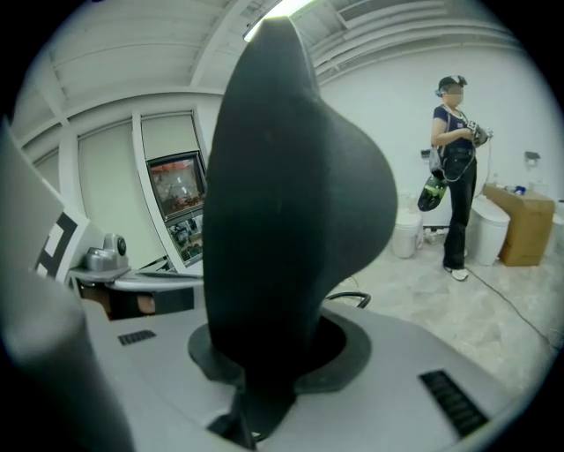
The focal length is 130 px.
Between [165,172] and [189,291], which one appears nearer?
[189,291]

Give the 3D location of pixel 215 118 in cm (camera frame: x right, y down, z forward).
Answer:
(-97.0, -154.8, 147.7)

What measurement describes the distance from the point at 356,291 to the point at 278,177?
1285 millimetres

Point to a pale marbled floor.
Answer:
[458, 310]

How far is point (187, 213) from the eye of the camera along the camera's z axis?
150.6 cm

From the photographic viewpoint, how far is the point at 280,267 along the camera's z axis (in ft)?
0.164

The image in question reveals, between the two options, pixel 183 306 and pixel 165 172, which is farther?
pixel 165 172

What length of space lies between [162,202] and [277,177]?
1.970 meters

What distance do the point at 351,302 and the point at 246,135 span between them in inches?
49.05

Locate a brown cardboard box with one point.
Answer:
(528, 230)

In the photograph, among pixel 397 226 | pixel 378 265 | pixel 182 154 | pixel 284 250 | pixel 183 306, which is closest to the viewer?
pixel 284 250

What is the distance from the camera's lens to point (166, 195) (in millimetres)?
1340

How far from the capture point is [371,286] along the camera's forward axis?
999 millimetres

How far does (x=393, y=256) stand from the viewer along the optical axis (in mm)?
1227

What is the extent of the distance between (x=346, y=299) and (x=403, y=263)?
74.9cm

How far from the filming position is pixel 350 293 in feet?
3.240

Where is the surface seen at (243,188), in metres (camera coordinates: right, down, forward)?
(-0.014, -0.014, 0.047)

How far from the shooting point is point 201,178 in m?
1.644

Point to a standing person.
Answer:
(454, 169)

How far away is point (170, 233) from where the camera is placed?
1332mm
